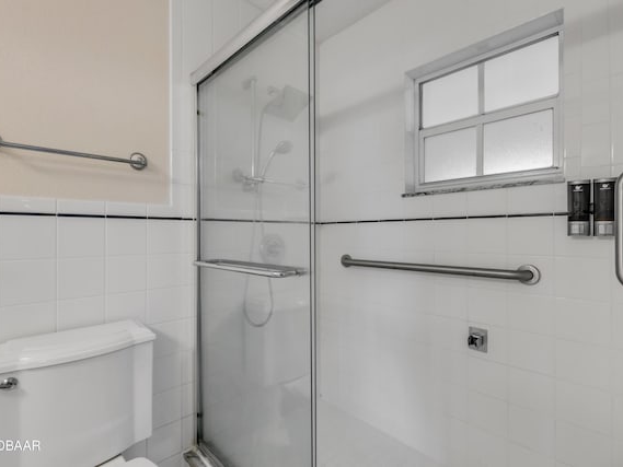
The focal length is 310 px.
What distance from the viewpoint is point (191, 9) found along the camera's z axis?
1360 millimetres

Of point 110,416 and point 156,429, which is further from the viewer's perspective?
point 156,429

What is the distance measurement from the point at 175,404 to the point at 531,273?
1513 mm

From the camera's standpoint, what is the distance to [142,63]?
123 centimetres

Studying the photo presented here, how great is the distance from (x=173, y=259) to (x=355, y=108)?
133 cm

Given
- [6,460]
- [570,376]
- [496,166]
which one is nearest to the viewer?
[6,460]

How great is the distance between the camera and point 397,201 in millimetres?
1635

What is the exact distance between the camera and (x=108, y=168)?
45.0 inches

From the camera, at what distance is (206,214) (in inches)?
52.3

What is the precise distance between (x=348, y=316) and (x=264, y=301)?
1004mm

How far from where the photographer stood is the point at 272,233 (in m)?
0.99

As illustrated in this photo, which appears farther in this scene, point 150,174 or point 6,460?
point 150,174

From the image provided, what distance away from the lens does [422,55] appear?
1.54 m

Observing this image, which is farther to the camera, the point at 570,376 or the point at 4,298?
the point at 570,376

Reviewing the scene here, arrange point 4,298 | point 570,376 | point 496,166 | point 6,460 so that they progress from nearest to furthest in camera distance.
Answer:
point 6,460, point 4,298, point 570,376, point 496,166

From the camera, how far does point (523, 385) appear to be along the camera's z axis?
1.22m

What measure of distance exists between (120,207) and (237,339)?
0.67 meters

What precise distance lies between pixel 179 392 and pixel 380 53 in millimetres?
1978

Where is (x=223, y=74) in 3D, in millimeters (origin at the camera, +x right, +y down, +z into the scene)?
(-349, -630, 1215)

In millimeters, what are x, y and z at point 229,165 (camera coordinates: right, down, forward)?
(-318, -261, 1180)

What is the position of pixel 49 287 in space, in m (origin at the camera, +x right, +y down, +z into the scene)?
(-0.88, 0.18, 1.02)

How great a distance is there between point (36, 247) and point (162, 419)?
0.82 m

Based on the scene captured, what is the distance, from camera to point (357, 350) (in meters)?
1.85
